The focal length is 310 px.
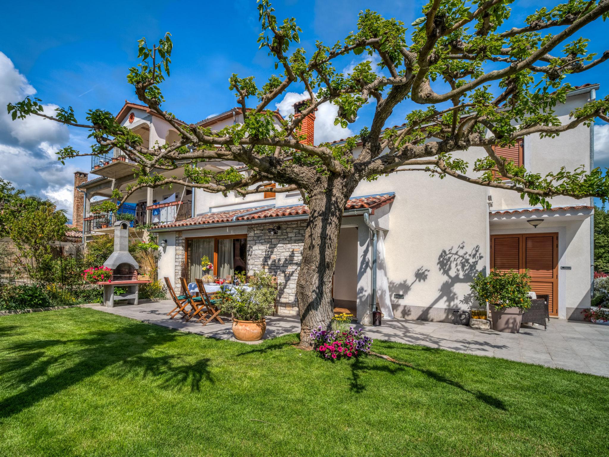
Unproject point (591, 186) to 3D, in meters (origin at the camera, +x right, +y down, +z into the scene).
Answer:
(4.64, -0.67, 5.07)

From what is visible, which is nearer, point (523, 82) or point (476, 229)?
point (523, 82)

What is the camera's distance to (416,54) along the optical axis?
4344 millimetres

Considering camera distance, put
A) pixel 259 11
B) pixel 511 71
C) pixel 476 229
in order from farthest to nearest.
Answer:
pixel 476 229
pixel 259 11
pixel 511 71

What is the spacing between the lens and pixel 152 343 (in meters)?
6.30

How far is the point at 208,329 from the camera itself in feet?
24.9

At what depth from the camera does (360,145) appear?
11148 mm

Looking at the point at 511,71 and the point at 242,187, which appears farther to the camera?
the point at 242,187

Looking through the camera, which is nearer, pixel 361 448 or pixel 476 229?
pixel 361 448

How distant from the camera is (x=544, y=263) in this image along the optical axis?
10.0 metres

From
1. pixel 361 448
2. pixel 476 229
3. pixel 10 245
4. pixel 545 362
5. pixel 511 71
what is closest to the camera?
pixel 361 448

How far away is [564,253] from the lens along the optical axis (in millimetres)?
9578

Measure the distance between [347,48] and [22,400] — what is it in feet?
22.1

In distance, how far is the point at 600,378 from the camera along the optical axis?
4.73m

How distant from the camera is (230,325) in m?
8.05

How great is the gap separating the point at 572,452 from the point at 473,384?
148cm

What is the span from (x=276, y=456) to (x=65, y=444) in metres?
1.97

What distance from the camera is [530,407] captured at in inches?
150

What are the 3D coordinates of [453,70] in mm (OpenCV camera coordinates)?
(2476, -2640, 5242)

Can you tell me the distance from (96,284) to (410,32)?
1327 cm

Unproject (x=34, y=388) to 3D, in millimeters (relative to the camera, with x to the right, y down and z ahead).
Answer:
(-3476, 2061, 4055)

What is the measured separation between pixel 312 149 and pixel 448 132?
2.95 m

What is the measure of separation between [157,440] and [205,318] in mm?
5904
